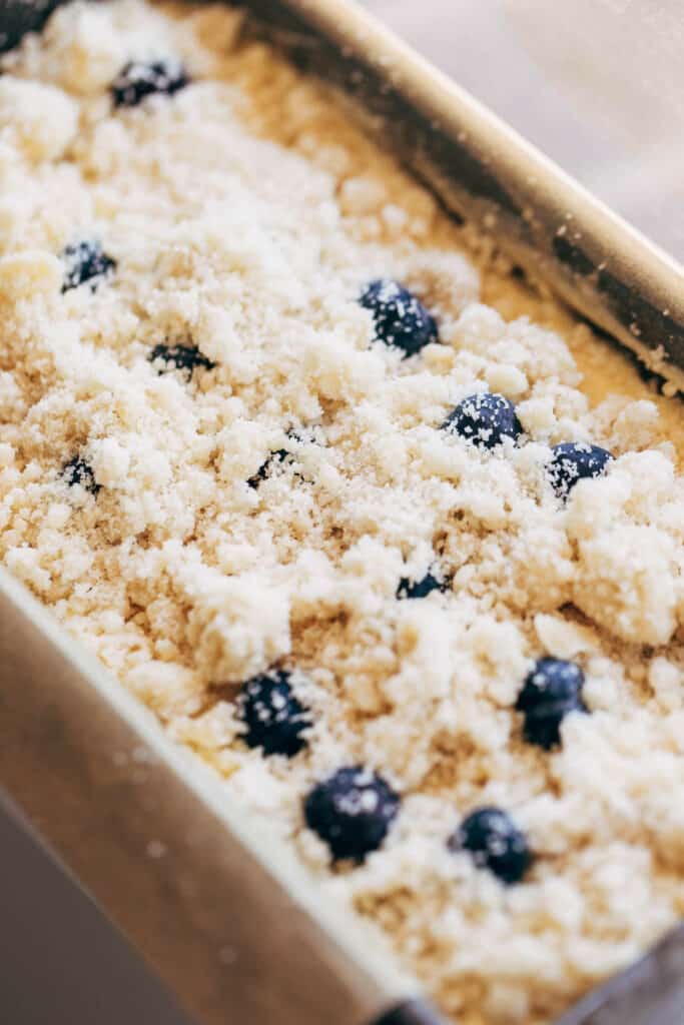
I want to know how far the blueberry seen at (352,812) is from the camera. Give it in m. Leave out the unit.
Answer:
0.263
Determine the physical width of the blueberry seen at (352,812). Give it in m. Leave out the unit.
Answer:
0.014
